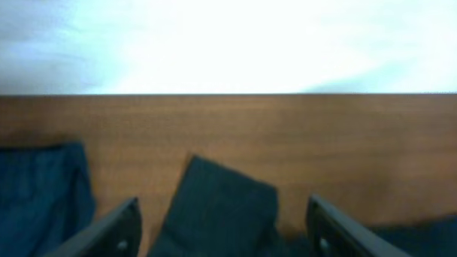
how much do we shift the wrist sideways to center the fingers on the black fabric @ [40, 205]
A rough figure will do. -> Left 19 centimetres
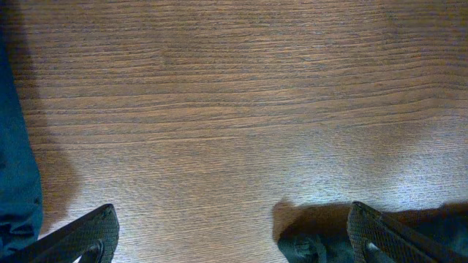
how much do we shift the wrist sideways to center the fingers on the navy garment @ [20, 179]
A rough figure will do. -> Left 13 centimetres
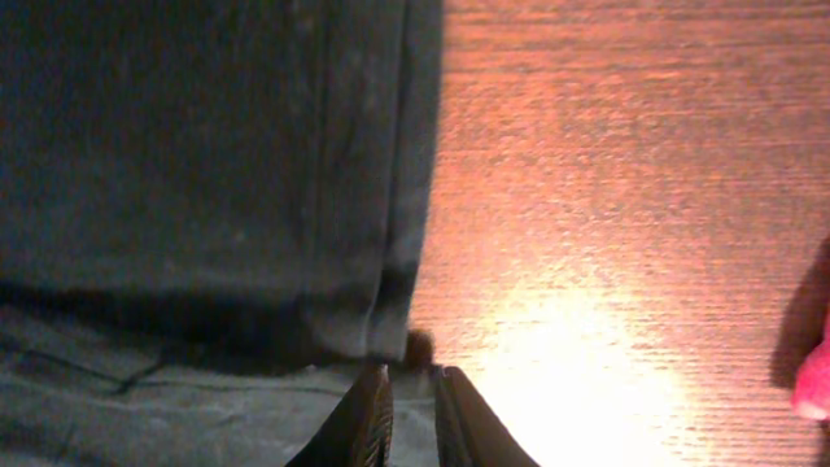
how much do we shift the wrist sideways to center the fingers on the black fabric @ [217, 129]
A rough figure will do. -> Left 6 centimetres
